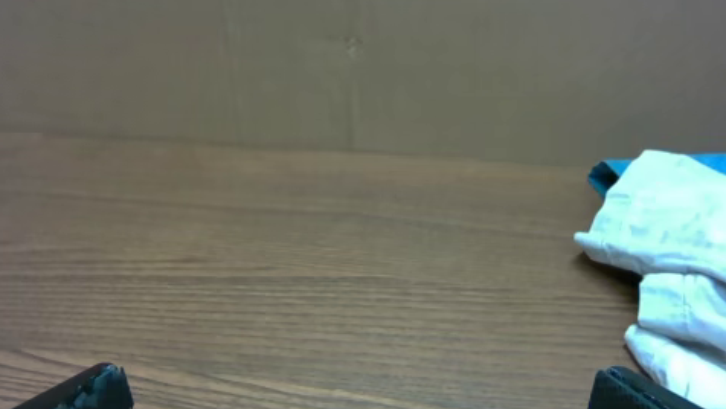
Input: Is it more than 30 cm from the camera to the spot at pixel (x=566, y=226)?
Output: Yes
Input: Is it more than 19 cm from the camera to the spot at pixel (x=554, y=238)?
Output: Yes
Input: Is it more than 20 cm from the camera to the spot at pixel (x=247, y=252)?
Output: Yes
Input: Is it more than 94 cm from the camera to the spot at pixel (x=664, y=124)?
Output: No
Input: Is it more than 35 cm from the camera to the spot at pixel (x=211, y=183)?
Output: Yes
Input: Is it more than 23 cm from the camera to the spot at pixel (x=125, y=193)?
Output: Yes
